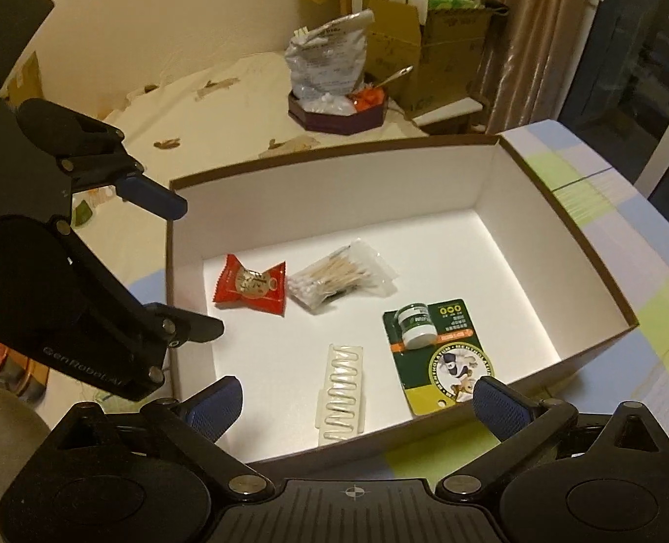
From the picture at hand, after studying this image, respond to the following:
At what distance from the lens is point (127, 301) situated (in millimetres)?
124

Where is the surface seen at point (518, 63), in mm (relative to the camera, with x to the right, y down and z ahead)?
(765, -897, 1216)

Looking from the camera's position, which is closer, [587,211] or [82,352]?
[82,352]

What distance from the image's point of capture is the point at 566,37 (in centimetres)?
109.9

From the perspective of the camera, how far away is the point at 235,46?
132.1 cm

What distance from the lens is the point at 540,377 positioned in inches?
8.26

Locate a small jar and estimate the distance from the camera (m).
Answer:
(416, 327), 0.306 m

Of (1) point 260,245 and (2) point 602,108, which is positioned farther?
(2) point 602,108

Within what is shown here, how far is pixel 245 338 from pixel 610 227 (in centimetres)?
51.9

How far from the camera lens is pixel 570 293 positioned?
0.286 metres

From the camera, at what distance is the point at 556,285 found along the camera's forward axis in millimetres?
305

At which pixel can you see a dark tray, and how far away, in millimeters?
(337, 122), 972 millimeters

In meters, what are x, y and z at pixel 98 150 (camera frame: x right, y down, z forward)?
(-0.127, -0.066, 0.157)

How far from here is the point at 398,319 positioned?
12.80 inches

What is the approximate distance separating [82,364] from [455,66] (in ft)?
4.428

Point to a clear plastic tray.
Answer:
(343,403)

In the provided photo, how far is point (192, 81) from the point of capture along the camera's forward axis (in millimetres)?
1276

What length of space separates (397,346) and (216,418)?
244 millimetres

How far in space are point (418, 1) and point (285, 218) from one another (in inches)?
36.96

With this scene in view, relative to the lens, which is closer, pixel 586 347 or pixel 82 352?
pixel 82 352

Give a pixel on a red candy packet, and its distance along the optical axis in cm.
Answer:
[253, 285], 33.7 cm
